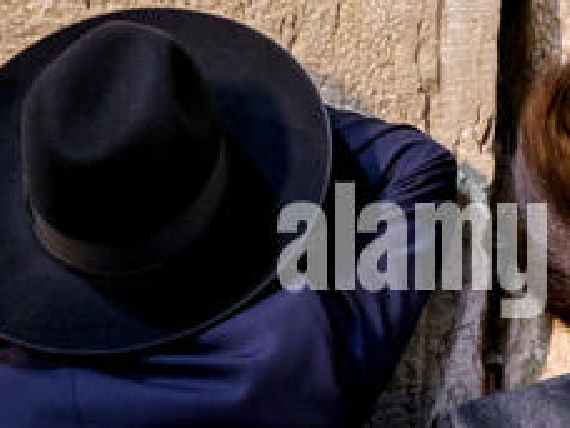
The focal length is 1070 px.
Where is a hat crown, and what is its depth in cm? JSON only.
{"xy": [118, 136], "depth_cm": 78.7}
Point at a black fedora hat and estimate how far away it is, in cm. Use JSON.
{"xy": [126, 183], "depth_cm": 79.3}
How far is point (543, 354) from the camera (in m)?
1.155
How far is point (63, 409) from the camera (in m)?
0.833
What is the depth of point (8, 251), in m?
0.885
